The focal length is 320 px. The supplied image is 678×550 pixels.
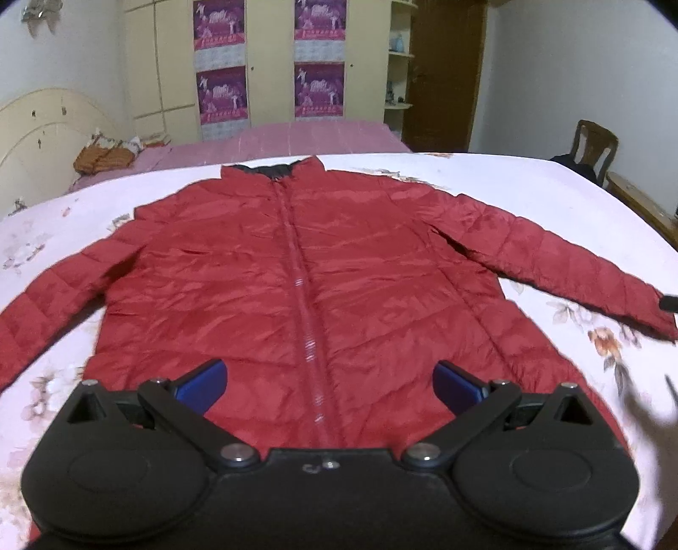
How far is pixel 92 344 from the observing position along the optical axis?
0.840 feet

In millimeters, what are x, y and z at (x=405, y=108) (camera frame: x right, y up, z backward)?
(671, 1603, -2504)

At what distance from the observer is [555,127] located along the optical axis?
1909 millimetres

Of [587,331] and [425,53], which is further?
[425,53]

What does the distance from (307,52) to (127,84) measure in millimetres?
1430

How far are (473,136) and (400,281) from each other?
140.83 inches

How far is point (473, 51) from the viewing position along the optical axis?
7.644 ft

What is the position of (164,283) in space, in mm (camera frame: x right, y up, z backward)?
(-179, 2, -308)

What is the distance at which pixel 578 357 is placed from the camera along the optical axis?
0.251 metres

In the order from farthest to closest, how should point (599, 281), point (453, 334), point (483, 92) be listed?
point (483, 92)
point (599, 281)
point (453, 334)

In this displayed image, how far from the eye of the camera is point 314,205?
1.443 feet

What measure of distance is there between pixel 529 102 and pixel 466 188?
8.717 ft

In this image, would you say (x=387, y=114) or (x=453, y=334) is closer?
(x=453, y=334)

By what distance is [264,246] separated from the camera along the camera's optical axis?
36.0 centimetres

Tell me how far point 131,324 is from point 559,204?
2.498 feet

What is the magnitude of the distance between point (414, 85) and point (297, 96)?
4.108ft

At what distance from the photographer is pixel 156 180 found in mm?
562

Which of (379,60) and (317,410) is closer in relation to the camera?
(317,410)

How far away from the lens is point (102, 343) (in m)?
0.244

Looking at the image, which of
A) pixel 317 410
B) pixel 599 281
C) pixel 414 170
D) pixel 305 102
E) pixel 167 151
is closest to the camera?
pixel 317 410

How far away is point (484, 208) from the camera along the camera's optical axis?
1.513 feet

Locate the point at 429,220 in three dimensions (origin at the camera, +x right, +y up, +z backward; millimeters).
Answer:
(137, 91, -422)

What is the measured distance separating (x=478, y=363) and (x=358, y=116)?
251.9 cm
